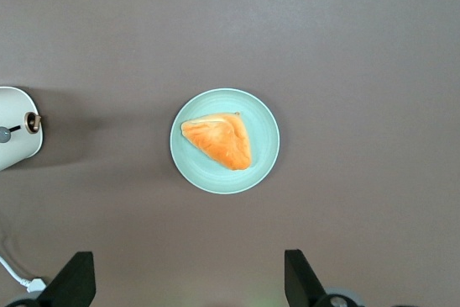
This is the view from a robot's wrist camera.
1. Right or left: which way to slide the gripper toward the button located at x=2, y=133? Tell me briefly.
Left.
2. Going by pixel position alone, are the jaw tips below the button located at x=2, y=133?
Yes.
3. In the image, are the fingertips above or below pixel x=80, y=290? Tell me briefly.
The fingertips appear above pixel x=80, y=290 in the image.
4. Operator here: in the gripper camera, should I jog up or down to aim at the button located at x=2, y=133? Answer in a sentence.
Head up to aim at the button located at x=2, y=133.
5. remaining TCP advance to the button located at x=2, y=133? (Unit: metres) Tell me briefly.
0.314 m more.
